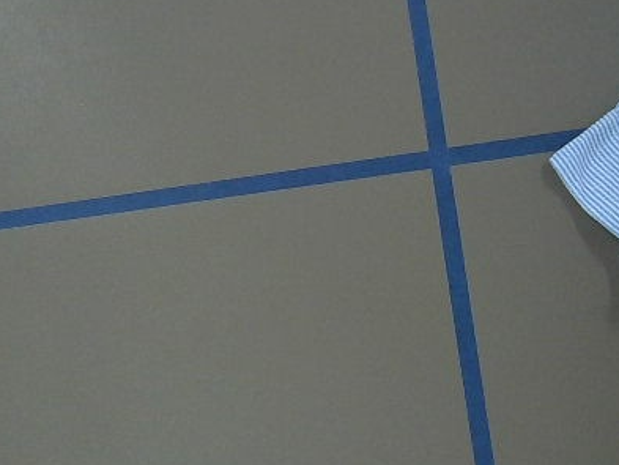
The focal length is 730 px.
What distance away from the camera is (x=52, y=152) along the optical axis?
1.375 feet

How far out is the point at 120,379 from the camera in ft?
1.340

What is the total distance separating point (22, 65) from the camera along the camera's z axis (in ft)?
1.390

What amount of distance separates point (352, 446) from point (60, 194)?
21.4 centimetres

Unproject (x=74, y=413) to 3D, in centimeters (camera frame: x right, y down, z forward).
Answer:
(-13.0, 10.0, 41.0)

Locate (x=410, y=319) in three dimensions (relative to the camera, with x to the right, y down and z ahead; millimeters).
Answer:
(54, 46, 393)

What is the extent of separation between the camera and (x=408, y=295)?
39.3cm

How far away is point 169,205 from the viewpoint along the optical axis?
41.0cm

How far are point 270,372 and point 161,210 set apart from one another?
0.355ft

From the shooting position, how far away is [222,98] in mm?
410

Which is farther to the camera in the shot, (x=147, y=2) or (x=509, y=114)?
(x=147, y=2)

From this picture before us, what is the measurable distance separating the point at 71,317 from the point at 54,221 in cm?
5.5

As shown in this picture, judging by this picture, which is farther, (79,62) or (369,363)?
(79,62)

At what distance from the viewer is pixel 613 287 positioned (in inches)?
15.05

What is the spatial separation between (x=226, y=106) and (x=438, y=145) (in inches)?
4.72

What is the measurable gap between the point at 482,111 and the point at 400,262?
0.093 m

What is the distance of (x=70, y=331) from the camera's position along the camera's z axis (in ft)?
1.355

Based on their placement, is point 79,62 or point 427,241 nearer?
point 427,241

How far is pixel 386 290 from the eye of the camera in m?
0.395

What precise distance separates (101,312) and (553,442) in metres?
0.252

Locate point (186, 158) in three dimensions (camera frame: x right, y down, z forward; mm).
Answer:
(-69, -42, 410)
